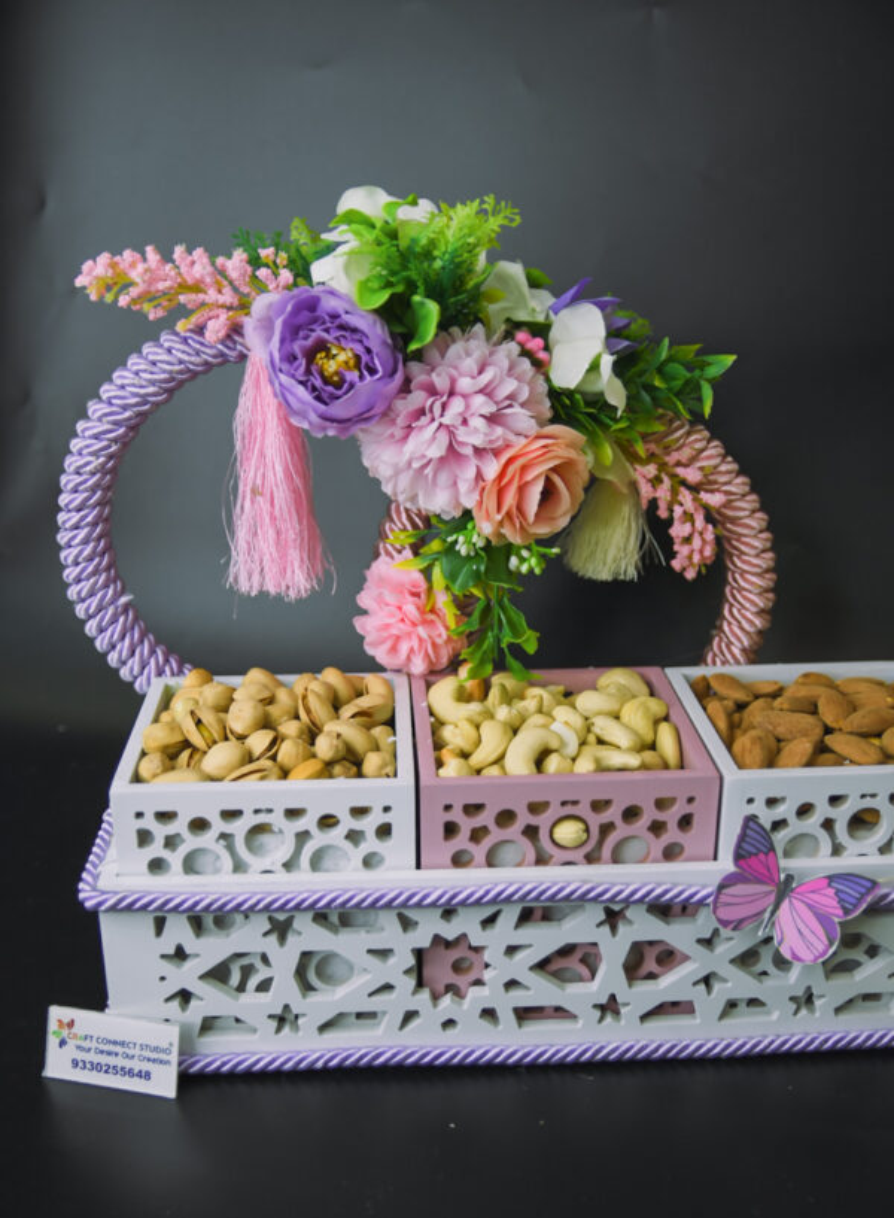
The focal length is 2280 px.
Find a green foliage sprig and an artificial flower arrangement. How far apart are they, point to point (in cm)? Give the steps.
Green foliage sprig: pixel (426, 263), depth ≈ 91.4 cm
Artificial flower arrangement: pixel (437, 415), depth ≈ 92.3 cm
Difference across the image ≈ 6.0 cm
Depth difference = 92.3 − 91.4 = 0.9 cm
Distance = √(difference across the image² + depth difference²) = √(6.0² + 0.9²) = 6.1 cm
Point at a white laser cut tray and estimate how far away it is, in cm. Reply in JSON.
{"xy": [264, 813], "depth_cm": 92.5}
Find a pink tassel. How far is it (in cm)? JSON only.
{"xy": [273, 498], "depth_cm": 99.4}
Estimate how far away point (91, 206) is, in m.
1.226
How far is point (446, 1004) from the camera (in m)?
0.952
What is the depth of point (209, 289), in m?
0.958
